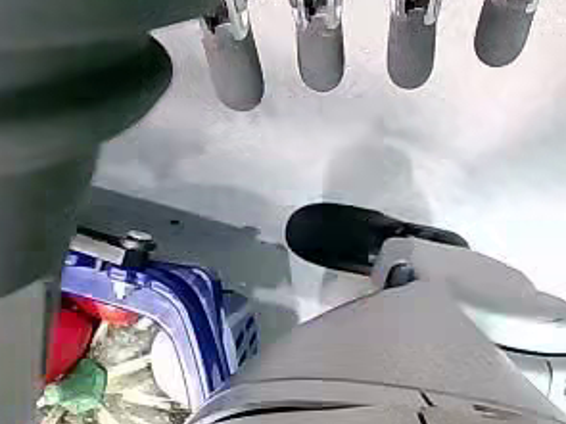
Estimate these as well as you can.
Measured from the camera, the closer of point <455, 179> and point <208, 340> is point <208, 340>.
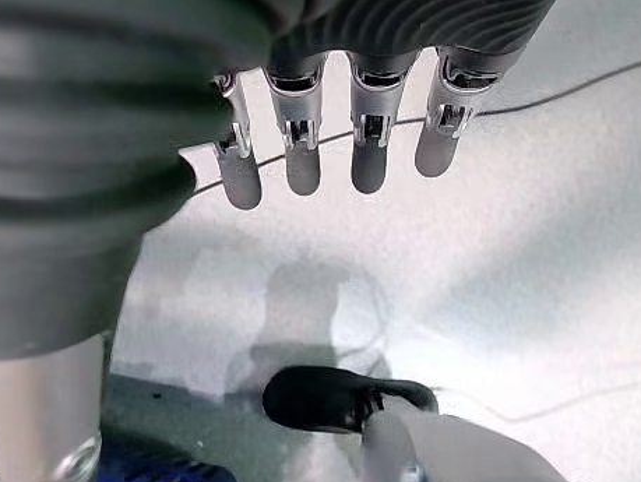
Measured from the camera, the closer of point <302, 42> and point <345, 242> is point <302, 42>.
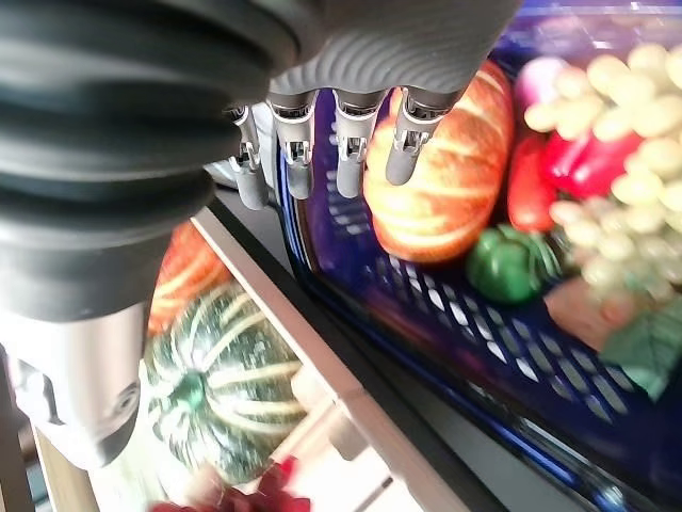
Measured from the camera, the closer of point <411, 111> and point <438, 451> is point <411, 111>.
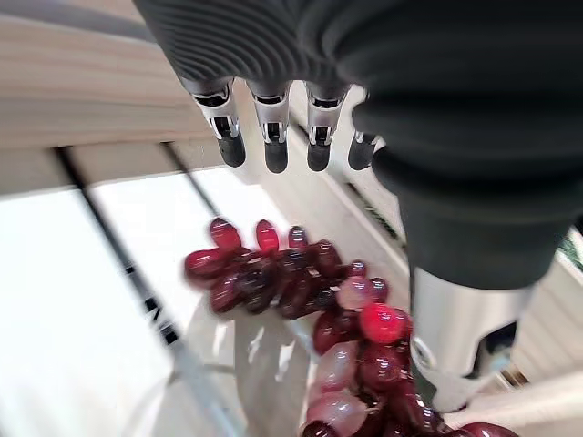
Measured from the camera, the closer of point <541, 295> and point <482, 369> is point <482, 369>.
